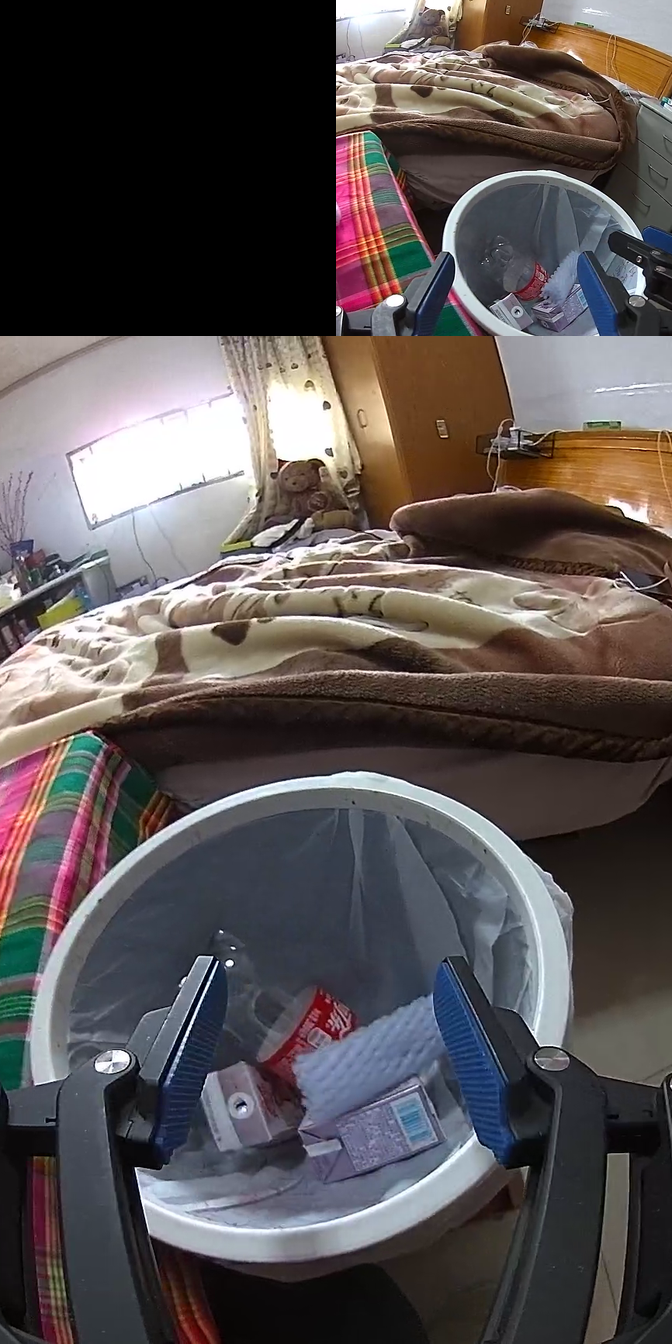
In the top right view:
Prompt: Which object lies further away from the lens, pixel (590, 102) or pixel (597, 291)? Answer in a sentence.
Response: Given pixel (590, 102) and pixel (597, 291), the farther one from the lens is pixel (590, 102).

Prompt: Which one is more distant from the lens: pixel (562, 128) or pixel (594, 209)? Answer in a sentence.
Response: Measured from the camera, the farther of pixel (562, 128) and pixel (594, 209) is pixel (562, 128).

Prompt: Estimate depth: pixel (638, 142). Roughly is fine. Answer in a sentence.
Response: The estimated depth of pixel (638, 142) from the camera is 792mm.

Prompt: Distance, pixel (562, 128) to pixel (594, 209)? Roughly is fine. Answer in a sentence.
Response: The estimated distance from pixel (594, 209) to pixel (562, 128) is 407mm.

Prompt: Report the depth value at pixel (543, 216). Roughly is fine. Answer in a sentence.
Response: Relative to the camera, pixel (543, 216) sits at a depth of 335mm.

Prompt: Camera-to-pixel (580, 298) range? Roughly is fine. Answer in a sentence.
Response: Seen from the camera, pixel (580, 298) lies at a depth of 260mm.

